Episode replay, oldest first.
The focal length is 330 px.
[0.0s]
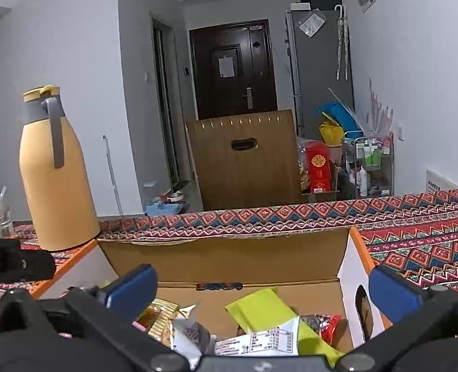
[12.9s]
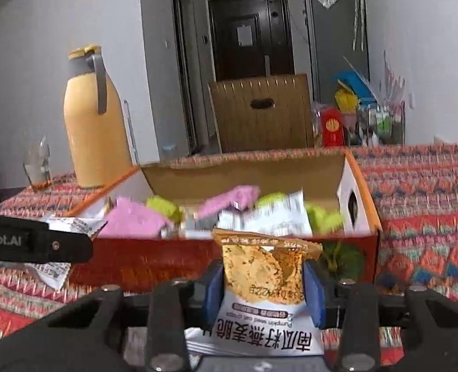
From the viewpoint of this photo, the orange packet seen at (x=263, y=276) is 5.2 in away.
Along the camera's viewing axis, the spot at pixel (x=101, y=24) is 102.4 in out.
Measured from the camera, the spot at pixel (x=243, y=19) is 172.6 in away.
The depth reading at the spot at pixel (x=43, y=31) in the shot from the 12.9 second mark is 106.2 in.
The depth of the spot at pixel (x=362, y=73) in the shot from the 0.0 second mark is 91.9 in.
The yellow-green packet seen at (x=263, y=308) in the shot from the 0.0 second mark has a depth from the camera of 10.3 in.
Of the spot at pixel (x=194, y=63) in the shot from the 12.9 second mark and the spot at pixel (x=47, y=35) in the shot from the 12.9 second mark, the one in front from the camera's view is the spot at pixel (x=47, y=35) in the shot from the 12.9 second mark.
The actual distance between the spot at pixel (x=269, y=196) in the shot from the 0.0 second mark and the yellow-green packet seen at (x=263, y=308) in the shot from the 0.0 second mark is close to 36.2 in.
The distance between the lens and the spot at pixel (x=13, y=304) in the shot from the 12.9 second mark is 11.6 in.
